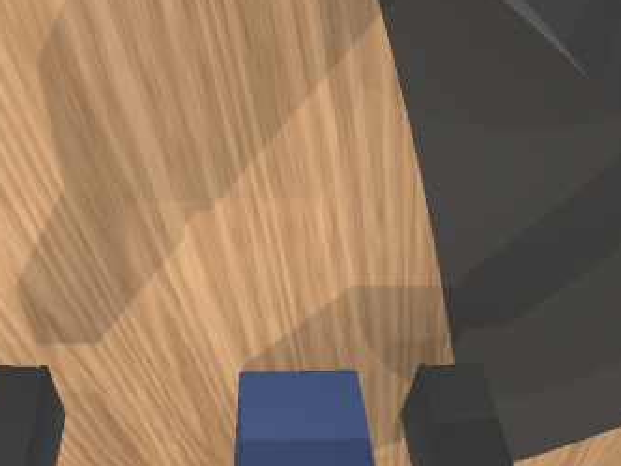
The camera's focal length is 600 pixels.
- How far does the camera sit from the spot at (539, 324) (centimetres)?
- 14.1 centimetres.
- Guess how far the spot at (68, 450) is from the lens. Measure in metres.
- 0.157 metres.
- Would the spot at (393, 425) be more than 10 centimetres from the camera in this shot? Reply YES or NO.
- YES.
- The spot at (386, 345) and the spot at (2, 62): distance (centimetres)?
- 10.1 centimetres.
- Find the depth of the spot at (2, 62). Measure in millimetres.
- 81 millimetres.
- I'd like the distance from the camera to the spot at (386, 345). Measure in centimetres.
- 13.9 centimetres.
